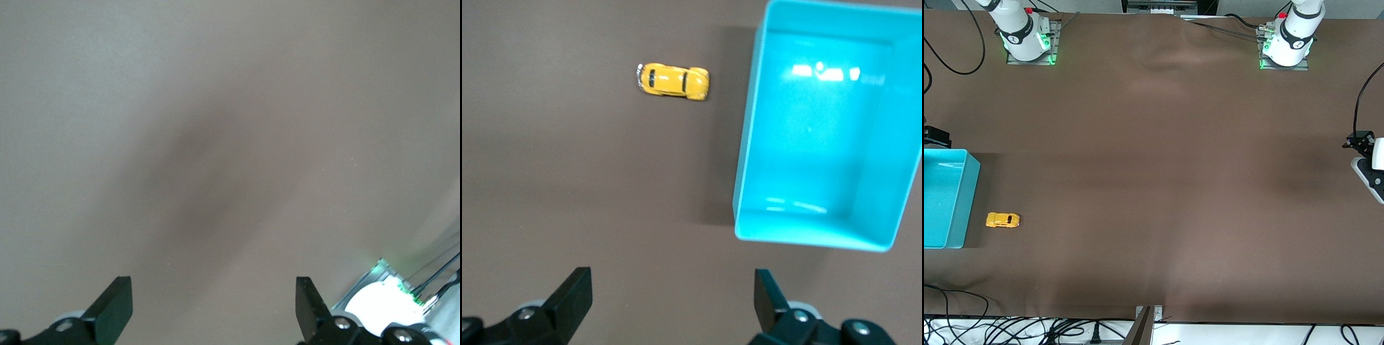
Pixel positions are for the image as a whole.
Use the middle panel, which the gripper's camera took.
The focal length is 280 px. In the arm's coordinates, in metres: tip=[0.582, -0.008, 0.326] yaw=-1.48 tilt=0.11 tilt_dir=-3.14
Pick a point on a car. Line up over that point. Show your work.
Car: at (674, 81)
Going straight down, the gripper lands at: (687, 165)
Error right in the image ≈ -0.017 m
Error up in the image ≈ 0.136 m
Image right, in the arm's axes = (cos(yaw), sin(yaw)) = (cos(-1.48), sin(-1.48)) = (0.091, -0.996)
Image up, in the arm's axes = (-sin(yaw), cos(yaw)) = (0.996, 0.091)
Move = error right * image right + error up * image up = -0.017 * (0.091, -0.996) + 0.136 * (0.996, 0.091) = (0.134, 0.029) m
New position = tip + move = (0.582, -0.008) + (0.134, 0.029) = (0.716, 0.021) m
Distance to move = sqrt(0.134^2 + 0.029^2) = 0.137 m
Lined up before moving (within 0.02 m)? 0.137 >= 0.02, so no
